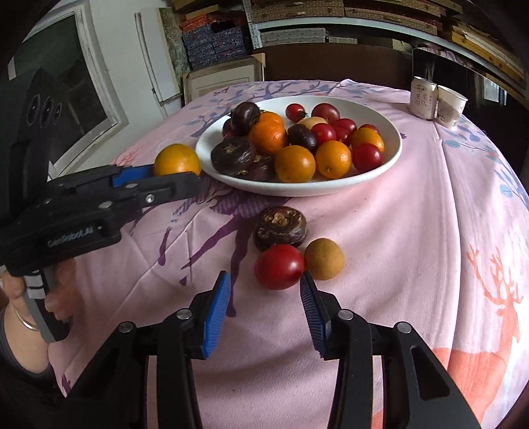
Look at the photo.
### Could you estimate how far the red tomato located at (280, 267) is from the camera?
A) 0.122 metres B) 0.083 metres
A

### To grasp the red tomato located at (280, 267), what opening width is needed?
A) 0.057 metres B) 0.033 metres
B

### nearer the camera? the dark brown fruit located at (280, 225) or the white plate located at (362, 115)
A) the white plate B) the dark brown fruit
B

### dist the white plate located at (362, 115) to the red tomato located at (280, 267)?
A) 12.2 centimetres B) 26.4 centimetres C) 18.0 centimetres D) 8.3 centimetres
B

